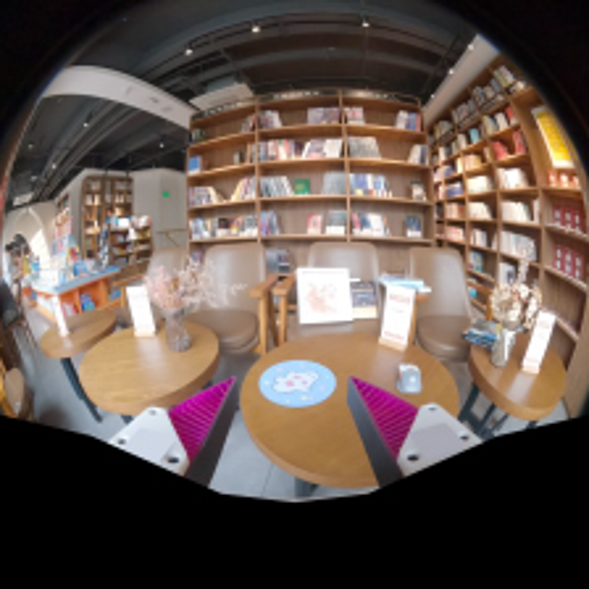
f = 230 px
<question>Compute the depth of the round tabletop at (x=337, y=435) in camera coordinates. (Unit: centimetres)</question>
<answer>40.2cm.</answer>
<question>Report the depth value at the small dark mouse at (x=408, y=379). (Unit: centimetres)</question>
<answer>50.5cm.</answer>
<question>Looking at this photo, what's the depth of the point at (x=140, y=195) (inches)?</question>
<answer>181.7in.</answer>
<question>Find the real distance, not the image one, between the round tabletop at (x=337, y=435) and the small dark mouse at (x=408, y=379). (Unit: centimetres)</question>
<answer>23.7cm.</answer>
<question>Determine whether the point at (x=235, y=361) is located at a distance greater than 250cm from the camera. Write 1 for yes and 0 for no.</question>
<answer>0</answer>
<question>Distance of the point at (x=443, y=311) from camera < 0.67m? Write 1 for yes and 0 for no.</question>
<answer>0</answer>
